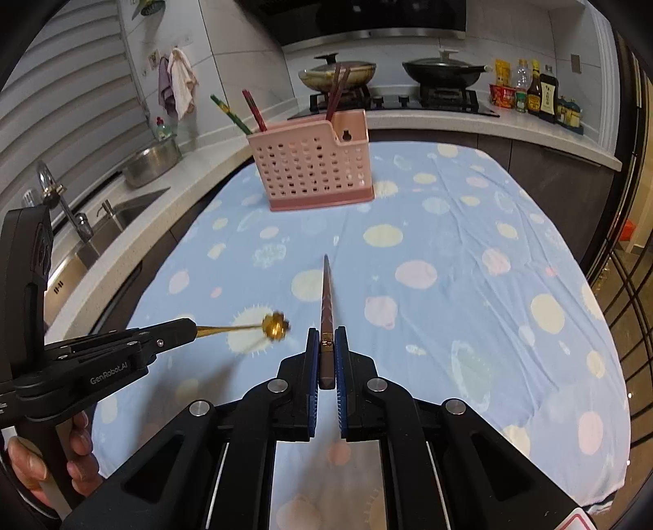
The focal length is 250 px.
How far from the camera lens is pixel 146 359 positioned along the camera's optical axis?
0.364ft

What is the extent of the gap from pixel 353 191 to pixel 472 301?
0.253m

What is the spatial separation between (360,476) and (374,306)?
0.166 metres

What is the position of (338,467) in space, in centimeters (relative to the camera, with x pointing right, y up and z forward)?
(0.8, -15.0, 15.4)

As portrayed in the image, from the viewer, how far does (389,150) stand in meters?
0.518

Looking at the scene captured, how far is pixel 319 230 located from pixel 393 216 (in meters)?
0.112

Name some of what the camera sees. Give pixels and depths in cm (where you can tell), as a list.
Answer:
- tap (53, 196)
- long brown chopstick (327, 294)
- steel bowl (153, 161): 66.4 cm

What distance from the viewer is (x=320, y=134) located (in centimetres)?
32.3

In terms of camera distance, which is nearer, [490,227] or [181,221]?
[490,227]

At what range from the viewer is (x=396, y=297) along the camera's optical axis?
0.854 ft

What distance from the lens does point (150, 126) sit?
2.606ft

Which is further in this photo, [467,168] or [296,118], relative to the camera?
[296,118]

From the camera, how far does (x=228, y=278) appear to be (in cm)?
32.9

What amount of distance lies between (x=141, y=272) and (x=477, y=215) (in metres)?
0.599

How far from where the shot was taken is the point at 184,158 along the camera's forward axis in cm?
79.3

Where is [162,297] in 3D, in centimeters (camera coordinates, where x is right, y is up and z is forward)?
(-25.5, -3.6, 32.8)

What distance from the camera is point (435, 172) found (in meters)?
0.447

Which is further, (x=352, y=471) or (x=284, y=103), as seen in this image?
(x=284, y=103)
